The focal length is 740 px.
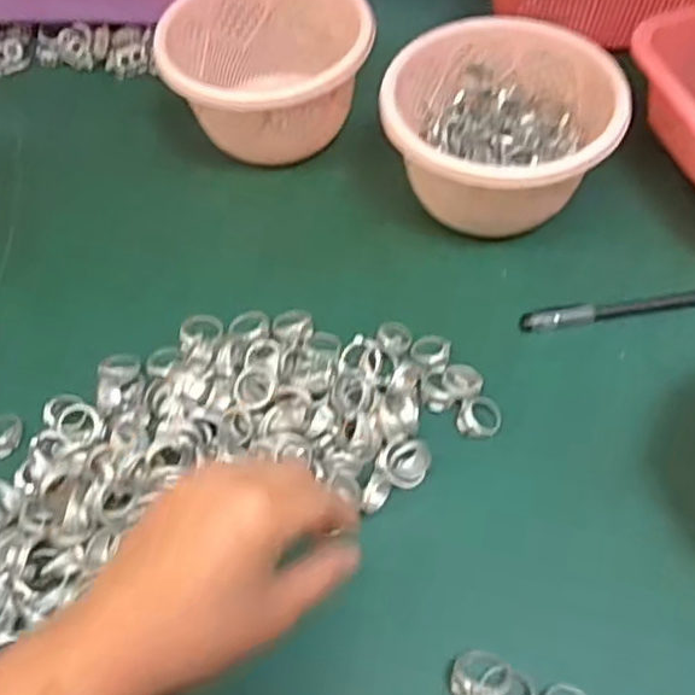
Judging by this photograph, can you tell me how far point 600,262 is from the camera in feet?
1.65

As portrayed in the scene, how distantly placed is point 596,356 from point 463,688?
213mm

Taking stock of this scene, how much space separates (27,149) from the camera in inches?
23.24

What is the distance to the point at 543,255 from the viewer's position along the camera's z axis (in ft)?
1.65

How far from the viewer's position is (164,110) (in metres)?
0.60

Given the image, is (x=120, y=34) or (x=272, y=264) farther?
(x=120, y=34)

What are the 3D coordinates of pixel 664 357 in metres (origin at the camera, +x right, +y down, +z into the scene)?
(0.194, 0.005, 0.456)

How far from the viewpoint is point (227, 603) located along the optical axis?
248 mm

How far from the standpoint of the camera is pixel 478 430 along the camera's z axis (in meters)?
0.42

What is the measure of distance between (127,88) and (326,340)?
12.37 inches

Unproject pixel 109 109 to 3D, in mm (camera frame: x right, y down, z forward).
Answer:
(-197, -198, 607)

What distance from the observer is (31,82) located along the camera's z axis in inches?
24.65

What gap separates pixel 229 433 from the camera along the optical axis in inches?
17.09

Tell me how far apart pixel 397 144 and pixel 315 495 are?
0.27m

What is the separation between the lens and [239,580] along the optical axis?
9.86 inches

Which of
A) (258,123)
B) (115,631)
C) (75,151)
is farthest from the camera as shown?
(75,151)

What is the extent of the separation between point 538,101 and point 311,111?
16.2 cm

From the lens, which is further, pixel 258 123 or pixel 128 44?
pixel 128 44

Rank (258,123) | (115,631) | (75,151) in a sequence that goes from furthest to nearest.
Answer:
(75,151) > (258,123) > (115,631)

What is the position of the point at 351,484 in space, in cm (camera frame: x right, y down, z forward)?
(0.2, 7.5, 41.3)

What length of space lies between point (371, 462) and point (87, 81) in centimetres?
42.6

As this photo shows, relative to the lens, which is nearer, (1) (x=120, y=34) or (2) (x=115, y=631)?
(2) (x=115, y=631)

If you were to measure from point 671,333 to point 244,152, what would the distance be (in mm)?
317
